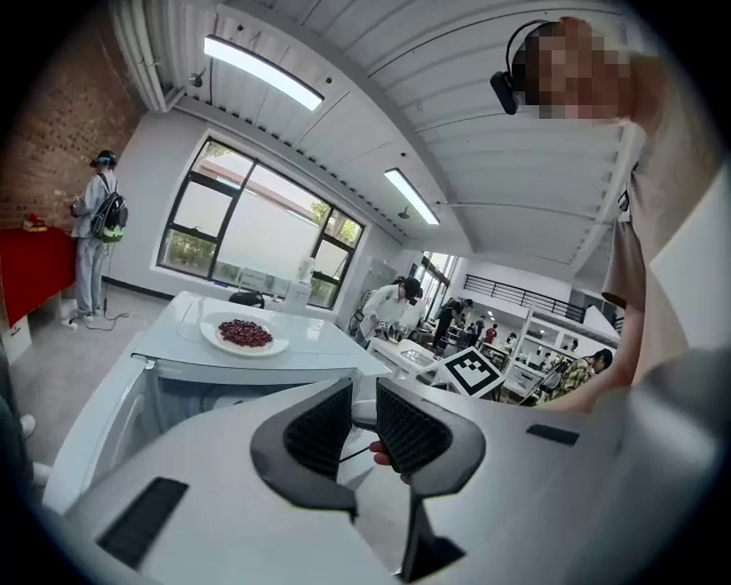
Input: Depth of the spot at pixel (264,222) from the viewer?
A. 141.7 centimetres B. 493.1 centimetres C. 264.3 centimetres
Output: C. 264.3 centimetres
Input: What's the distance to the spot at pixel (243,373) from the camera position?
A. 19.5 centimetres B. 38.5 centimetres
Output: A. 19.5 centimetres
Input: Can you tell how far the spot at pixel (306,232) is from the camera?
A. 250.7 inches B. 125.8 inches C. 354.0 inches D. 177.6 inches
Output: B. 125.8 inches
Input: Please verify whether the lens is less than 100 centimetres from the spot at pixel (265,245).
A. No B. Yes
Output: A. No
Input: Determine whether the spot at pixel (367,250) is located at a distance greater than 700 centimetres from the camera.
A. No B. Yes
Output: A. No
